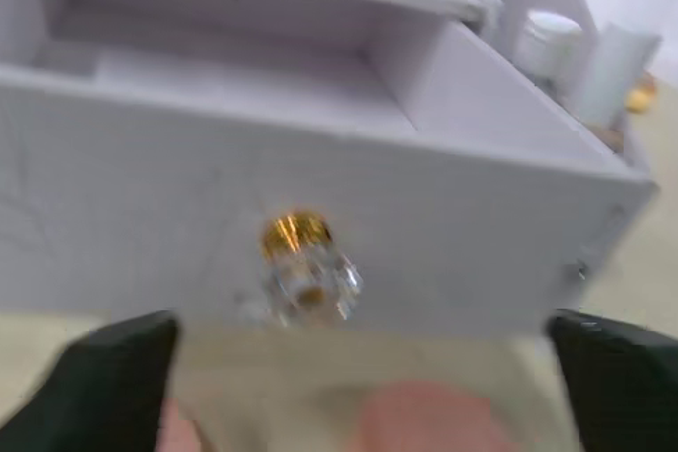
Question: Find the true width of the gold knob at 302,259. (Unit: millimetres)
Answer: 16 mm, roughly.

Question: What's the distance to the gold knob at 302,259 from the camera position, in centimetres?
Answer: Maybe 10 cm.

